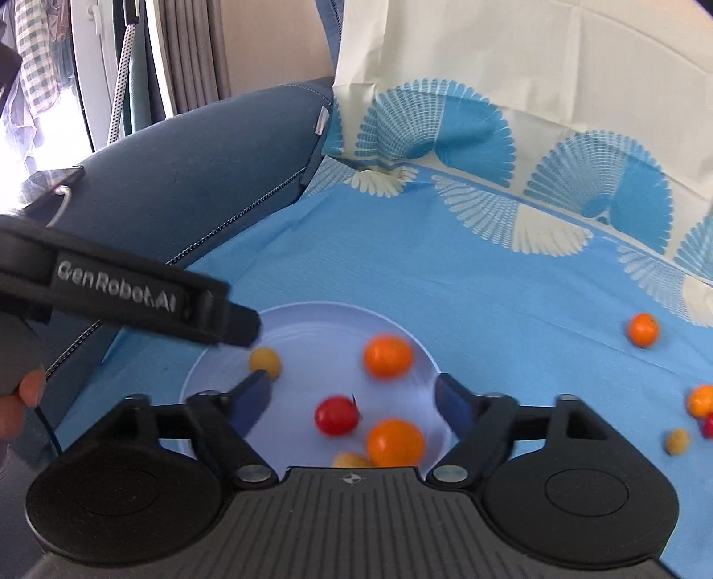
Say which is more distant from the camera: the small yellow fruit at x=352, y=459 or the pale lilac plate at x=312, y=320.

the pale lilac plate

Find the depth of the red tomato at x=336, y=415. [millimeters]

211 millimeters

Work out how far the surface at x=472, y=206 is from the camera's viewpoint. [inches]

17 inches

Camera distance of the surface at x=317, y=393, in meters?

0.25 meters

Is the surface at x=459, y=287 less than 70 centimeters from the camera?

yes

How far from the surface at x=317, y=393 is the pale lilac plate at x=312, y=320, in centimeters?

7 centimeters

